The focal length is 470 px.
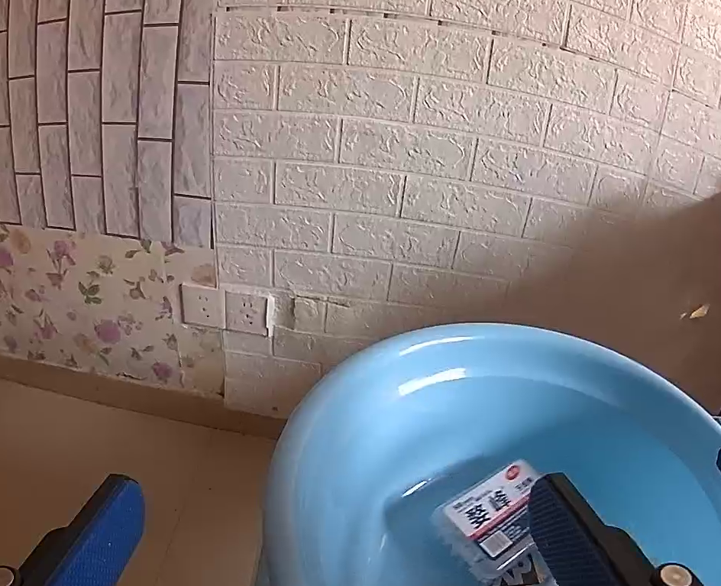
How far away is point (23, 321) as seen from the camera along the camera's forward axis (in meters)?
0.897

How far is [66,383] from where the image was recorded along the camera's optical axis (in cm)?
97.2

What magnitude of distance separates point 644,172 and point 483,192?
0.907 feet

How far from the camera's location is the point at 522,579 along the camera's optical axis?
8.49 inches

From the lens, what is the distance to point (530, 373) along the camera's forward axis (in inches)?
10.56

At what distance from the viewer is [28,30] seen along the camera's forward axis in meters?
0.575

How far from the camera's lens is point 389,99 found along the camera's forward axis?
63.5 centimetres

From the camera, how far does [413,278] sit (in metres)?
0.773

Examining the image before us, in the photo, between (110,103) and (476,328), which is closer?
(476,328)

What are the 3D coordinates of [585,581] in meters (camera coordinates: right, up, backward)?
(0.047, -0.056, -0.074)

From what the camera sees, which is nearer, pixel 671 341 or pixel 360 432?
pixel 360 432

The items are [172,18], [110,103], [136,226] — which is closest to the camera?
[172,18]

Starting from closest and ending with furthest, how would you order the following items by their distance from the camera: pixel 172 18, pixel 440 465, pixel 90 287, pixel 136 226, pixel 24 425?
1. pixel 440 465
2. pixel 172 18
3. pixel 136 226
4. pixel 90 287
5. pixel 24 425

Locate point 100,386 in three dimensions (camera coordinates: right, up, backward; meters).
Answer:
(-0.611, -0.210, -0.968)

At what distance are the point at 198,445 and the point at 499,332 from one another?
0.890 m

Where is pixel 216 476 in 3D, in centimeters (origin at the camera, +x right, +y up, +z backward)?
(-30.6, -38.7, -91.2)

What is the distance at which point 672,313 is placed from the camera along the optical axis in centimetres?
75.3

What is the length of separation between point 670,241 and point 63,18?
1.091m

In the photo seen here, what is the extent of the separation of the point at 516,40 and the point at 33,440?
1.258m

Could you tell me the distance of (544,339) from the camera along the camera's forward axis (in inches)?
10.56

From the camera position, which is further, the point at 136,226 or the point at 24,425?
the point at 24,425

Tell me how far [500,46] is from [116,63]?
581 mm

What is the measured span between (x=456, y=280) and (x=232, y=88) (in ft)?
1.527
